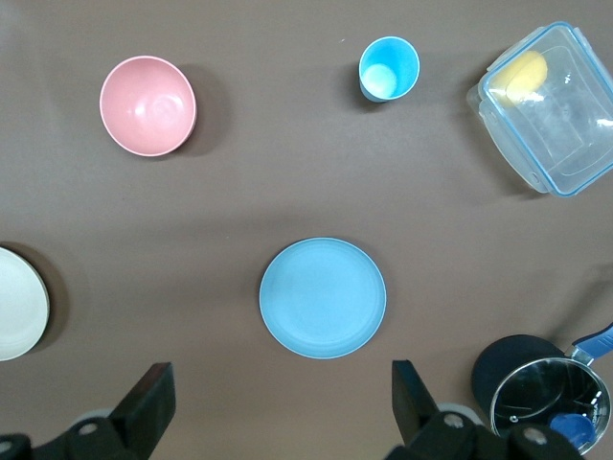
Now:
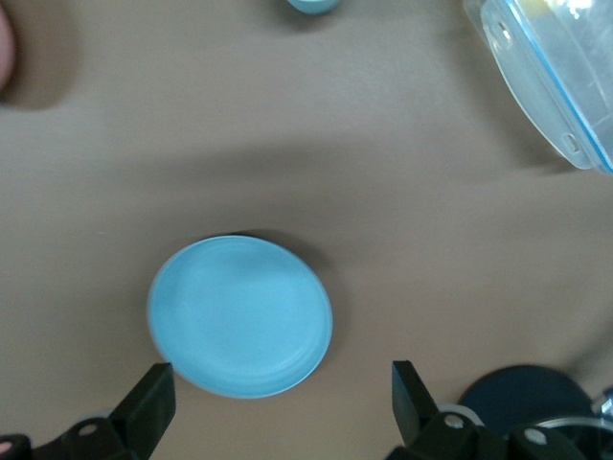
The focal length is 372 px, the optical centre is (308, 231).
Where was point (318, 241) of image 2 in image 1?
[376, 244]
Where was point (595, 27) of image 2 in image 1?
[540, 116]
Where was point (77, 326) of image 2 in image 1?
[200, 307]
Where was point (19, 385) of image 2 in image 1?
[149, 354]
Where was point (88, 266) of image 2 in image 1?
[215, 262]
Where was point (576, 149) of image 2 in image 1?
[537, 181]
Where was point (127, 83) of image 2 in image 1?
[258, 141]
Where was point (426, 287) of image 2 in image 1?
[449, 276]
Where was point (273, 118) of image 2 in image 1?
[350, 163]
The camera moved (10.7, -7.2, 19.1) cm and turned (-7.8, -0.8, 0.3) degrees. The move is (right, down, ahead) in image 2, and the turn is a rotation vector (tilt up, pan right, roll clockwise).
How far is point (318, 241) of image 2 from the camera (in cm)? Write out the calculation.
In image 1: (376, 244)
Lens distortion: small
Without the rotation = (376, 244) rotated by (7.8, 0.8, -0.3) degrees = (382, 193)
Shift in x = 382 - 318 = 64 px
Pixels from centre = 382 - 308 = 74 px
Depth = (focal length * move right - pixels from centre * move ahead) / shift = (372 * 10.7 - 74 * 19.1) / 64 = (3980.4 - 1413.4) / 64 = 2567 / 64 = 40.1 cm
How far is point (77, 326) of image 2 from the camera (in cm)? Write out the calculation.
In image 1: (200, 307)
Lens distortion: small
Without the rotation = (200, 307) rotated by (7.8, 0.8, -0.3) degrees = (208, 256)
Shift in x = 208 - 77 = 131 px
Pixels from centre = 208 - 308 = -100 px
Depth = (focal length * move right - pixels from centre * move ahead) / shift = (372 * 10.7 - (-100) * 19.1) / 131 = (3980.4 - (-1910)) / 131 = 5890.4 / 131 = 45.0 cm
